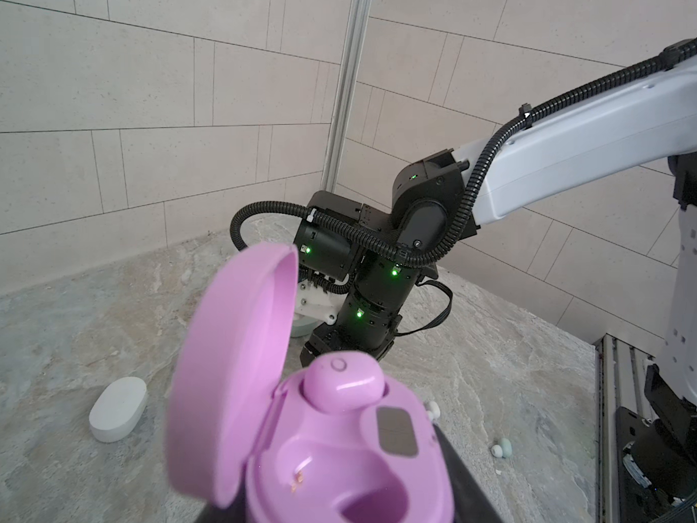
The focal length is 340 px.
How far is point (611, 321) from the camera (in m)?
0.68
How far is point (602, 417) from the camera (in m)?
0.50
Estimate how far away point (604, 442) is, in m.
0.46
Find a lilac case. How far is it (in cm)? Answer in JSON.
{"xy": [340, 452], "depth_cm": 7.0}
